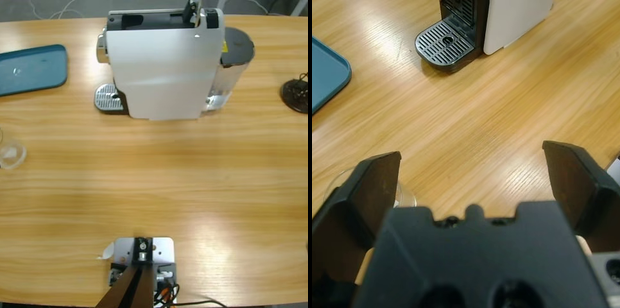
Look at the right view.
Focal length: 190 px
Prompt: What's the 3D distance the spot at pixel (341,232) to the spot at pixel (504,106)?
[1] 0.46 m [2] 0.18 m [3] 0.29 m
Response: [3]

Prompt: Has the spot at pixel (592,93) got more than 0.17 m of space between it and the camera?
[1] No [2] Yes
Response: [2]

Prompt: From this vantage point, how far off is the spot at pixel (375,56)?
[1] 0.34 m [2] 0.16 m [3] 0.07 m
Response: [1]

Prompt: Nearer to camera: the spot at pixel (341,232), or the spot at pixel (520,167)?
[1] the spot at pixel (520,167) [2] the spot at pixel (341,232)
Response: [2]

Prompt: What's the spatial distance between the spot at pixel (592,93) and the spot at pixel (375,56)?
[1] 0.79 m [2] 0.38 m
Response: [2]

